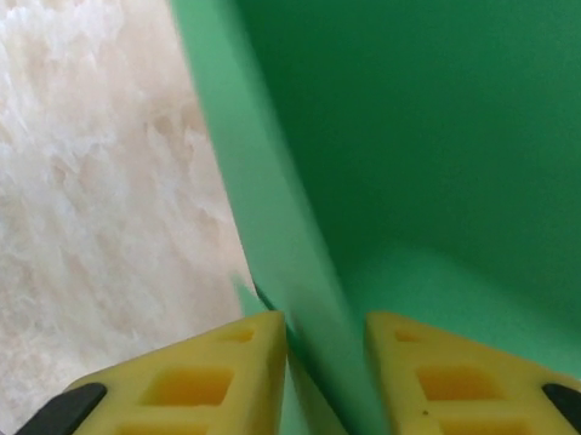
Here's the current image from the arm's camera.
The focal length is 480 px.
<question>Across and up/down, how far is the green paper at x=397, y=33 from where the TCP is pointing, in centimeters? Just the number. Count right and up as positive.</question>
<answer>+2, +5</answer>
<question>How much farther forward along the gripper's axis is the green paper at x=397, y=33 than the fingertips, in centimeters? Just the number.</question>
<answer>3</answer>
